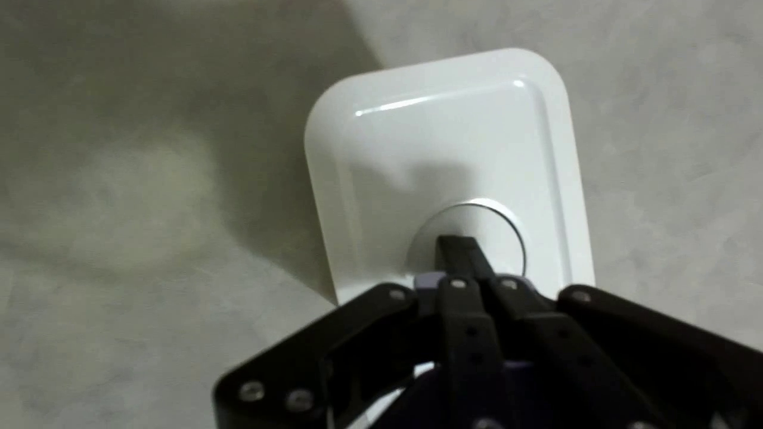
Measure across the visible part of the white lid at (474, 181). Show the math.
Real span ≈ 10.3 cm
Edges: (317, 206), (579, 165)
Span in pixels = √((579 − 317)² + (206 − 165)²) = 265 px
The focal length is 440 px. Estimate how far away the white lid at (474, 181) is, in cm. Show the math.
Depth = focal length × real span ÷ span in pixels = 440 × 10.3 ÷ 265 = 17.1 cm
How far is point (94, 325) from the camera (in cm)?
29.9
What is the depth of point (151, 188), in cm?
29.5
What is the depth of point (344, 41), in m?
0.31
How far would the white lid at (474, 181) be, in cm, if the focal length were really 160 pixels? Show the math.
Depth = focal length × real span ÷ span in pixels = 160 × 10.3 ÷ 265 = 6.2 cm
